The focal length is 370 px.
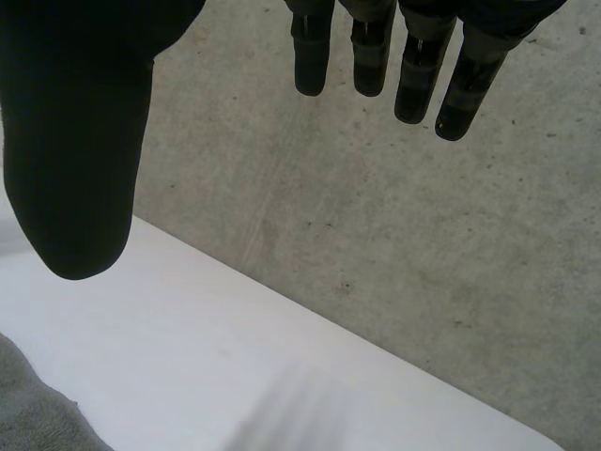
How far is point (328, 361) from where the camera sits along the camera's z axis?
0.56 m

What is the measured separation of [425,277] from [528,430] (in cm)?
29.2

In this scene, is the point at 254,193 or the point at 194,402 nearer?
the point at 194,402

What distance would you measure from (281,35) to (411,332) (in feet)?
1.94

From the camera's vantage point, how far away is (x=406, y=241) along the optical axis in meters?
0.65

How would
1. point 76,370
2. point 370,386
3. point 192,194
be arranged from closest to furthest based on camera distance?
point 76,370 < point 370,386 < point 192,194

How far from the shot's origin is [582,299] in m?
0.57

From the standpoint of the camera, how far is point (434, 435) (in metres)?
0.49

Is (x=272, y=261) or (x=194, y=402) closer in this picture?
(x=194, y=402)

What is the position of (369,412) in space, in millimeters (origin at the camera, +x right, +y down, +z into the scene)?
(96, 252, 486)

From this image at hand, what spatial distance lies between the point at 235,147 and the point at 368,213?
0.959 ft

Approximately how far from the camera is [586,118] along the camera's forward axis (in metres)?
0.55

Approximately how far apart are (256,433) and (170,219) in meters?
0.53

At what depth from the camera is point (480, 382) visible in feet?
2.07

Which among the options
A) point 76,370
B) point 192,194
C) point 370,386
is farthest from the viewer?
point 192,194

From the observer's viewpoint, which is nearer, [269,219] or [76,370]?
[76,370]

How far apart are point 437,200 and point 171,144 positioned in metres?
0.54

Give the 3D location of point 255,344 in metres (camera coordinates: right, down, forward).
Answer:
(-0.060, 0.177, 0.536)

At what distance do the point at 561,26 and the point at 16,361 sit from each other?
0.81 meters

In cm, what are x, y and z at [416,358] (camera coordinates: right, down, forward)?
(21.4, 24.4, 66.1)

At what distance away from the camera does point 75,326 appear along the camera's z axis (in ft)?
1.42

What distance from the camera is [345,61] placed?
0.65 m

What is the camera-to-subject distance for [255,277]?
0.75 meters
